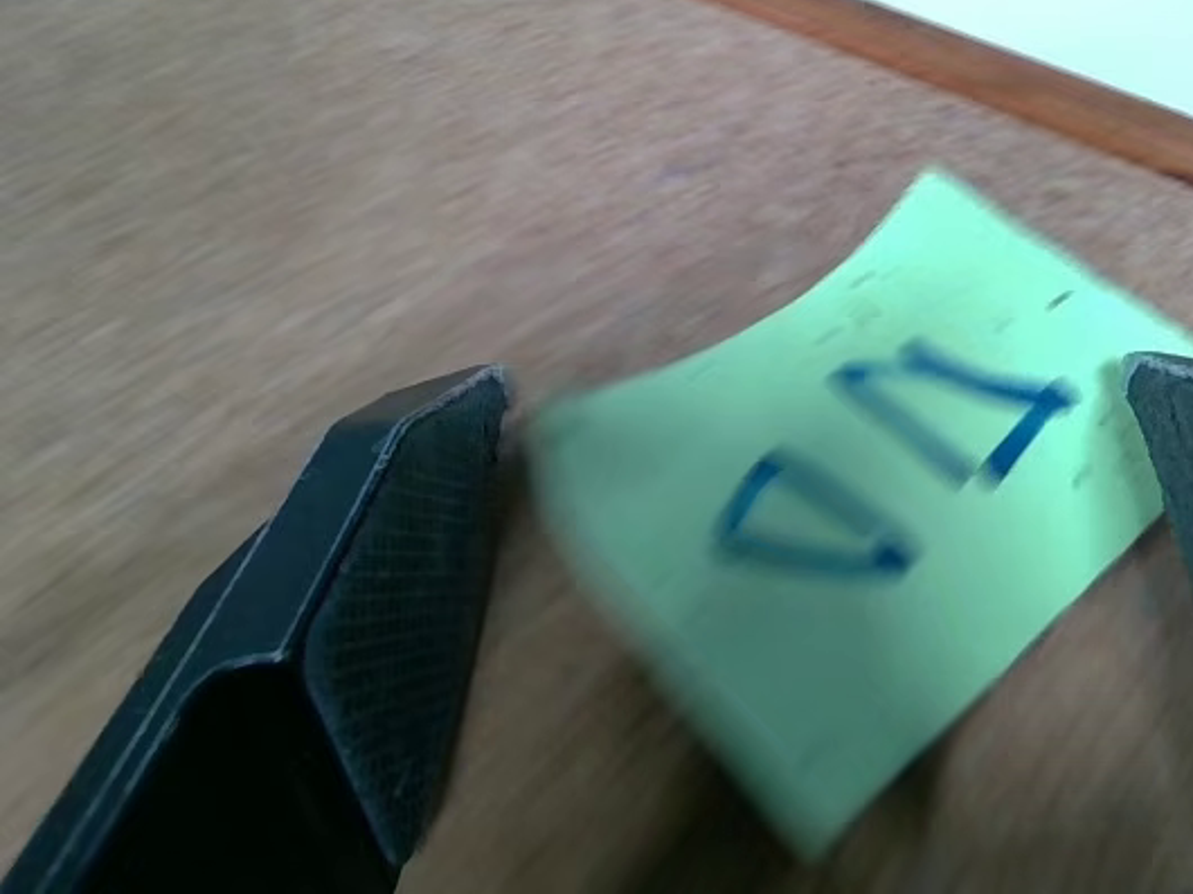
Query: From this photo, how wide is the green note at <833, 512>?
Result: Around 5 centimetres, I'd say.
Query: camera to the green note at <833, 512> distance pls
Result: 10 centimetres or so.
